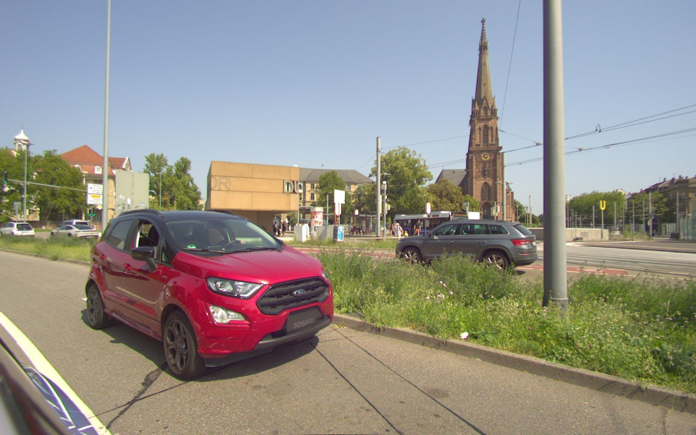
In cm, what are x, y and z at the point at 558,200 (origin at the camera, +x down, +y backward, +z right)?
(-21, -507, 303)

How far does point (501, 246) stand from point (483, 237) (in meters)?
0.61

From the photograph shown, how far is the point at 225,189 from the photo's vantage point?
3662cm

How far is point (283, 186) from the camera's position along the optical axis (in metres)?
38.9

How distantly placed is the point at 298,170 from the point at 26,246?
24994 millimetres

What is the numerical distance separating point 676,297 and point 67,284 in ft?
38.7

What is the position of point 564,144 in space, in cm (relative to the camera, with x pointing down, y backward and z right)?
(-99, -508, 312)

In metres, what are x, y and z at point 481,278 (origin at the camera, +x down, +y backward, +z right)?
(1.18, -7.01, 2.69)

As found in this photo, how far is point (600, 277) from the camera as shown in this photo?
18.5ft

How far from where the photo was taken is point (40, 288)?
8213mm

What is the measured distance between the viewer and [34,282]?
9.02 m

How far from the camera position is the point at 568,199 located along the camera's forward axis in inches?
199

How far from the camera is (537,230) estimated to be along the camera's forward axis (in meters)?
10.4

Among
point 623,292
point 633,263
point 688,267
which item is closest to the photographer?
point 623,292

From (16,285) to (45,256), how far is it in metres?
8.02

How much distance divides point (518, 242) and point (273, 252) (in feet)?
28.4

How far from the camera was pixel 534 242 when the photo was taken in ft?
33.2

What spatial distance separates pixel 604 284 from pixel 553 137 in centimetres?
248

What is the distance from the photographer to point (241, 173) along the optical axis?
3729 centimetres

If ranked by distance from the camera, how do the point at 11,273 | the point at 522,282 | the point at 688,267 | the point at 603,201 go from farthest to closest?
the point at 603,201 > the point at 688,267 > the point at 11,273 > the point at 522,282

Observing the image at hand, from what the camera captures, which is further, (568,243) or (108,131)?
(108,131)

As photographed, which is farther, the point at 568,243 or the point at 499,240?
the point at 499,240

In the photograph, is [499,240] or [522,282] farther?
[499,240]
